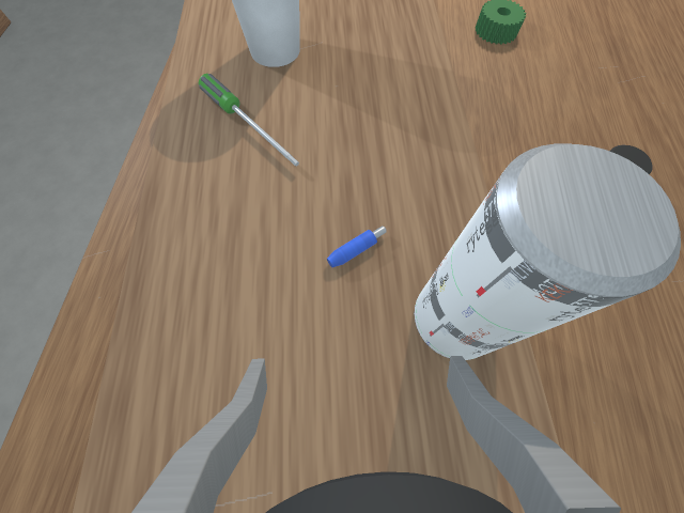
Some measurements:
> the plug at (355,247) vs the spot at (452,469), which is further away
That would be the plug at (355,247).
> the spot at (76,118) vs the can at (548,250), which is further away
That would be the spot at (76,118).
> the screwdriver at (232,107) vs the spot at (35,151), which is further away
That would be the spot at (35,151).
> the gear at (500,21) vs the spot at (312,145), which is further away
That would be the gear at (500,21).
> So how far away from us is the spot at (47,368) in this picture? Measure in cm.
20.9 centimetres from the camera.
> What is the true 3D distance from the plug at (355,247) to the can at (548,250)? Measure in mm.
Looks like 145 millimetres.
